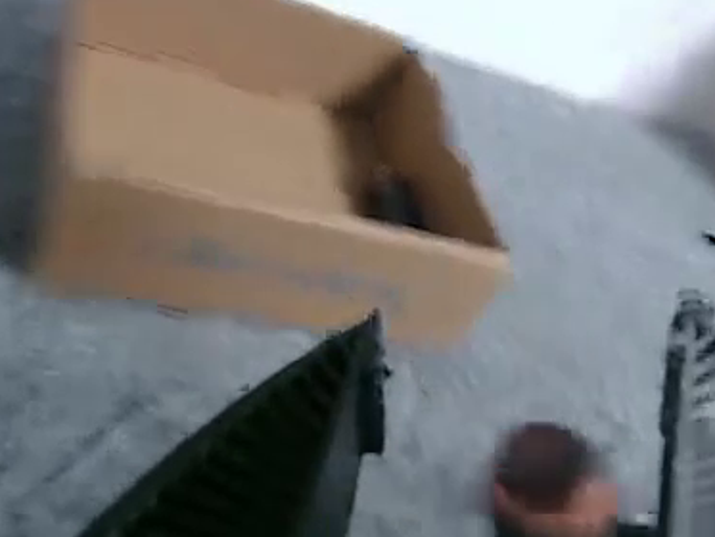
Question: Tell which is farther away: the spot at column 50, row 325 or the spot at column 700, row 240.
Answer: The more distant is the spot at column 700, row 240.

Question: At what distance from the camera does the spot at column 240, row 66 appear? (Unit: inches)
Answer: Roughly 15.5 in.

Question: How far is the spot at column 313, row 238 from where the picture was taken? (Unit: inches)
Answer: That's 10.9 in.

